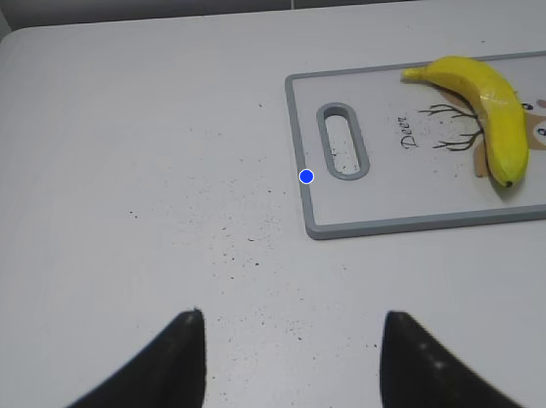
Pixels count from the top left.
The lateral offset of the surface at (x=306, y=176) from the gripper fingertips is 0.016 m to the right.
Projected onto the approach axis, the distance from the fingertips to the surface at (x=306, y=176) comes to 0.329 m.
